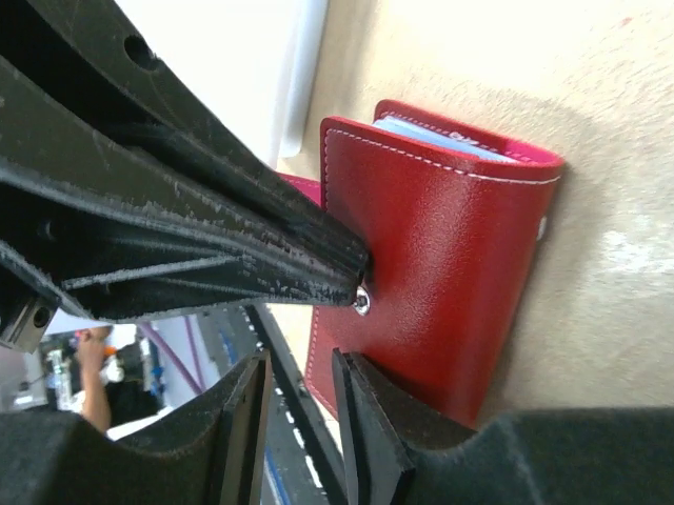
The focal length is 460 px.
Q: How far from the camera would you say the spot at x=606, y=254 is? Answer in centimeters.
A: 10.2 centimeters
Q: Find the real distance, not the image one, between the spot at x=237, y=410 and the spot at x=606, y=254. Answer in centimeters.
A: 8.8 centimeters
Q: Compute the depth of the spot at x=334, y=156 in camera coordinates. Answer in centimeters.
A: 13.5 centimeters
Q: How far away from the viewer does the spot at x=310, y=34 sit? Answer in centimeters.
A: 19.2 centimeters
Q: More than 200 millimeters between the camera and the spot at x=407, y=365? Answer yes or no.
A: no
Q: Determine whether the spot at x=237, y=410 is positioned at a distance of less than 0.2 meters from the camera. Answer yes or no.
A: yes
